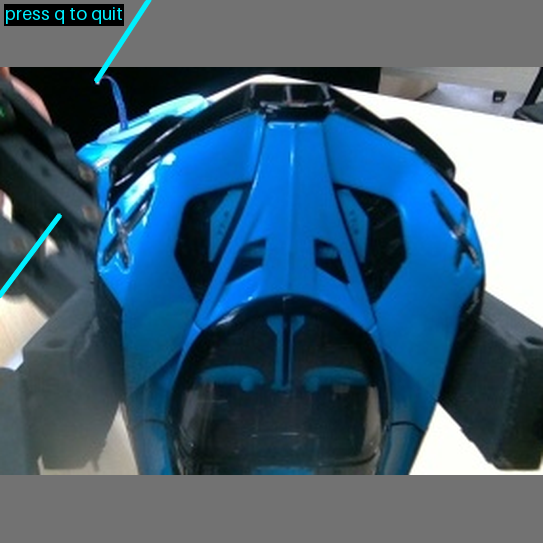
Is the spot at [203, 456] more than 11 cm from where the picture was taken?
no

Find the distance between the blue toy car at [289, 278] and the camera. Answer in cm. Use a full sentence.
The depth at the blue toy car at [289, 278] is 6.4 cm.

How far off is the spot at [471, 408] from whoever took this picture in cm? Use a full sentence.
The spot at [471, 408] is at a depth of 8.1 cm.

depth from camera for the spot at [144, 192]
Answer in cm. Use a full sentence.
The depth of the spot at [144, 192] is 6.1 cm.

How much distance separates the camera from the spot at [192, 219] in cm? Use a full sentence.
The spot at [192, 219] sits 6.2 cm from the camera.

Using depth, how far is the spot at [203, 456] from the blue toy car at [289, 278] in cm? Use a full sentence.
The distance from the spot at [203, 456] to the blue toy car at [289, 278] is 3.6 cm.

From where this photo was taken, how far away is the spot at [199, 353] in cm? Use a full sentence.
Relative to the camera, the spot at [199, 353] sits at a depth of 6.6 cm.

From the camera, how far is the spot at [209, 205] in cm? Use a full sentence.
Along the camera's viewing axis, the spot at [209, 205] is 6.2 cm out.

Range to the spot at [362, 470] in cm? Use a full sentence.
The camera sees the spot at [362, 470] at a depth of 7.6 cm.

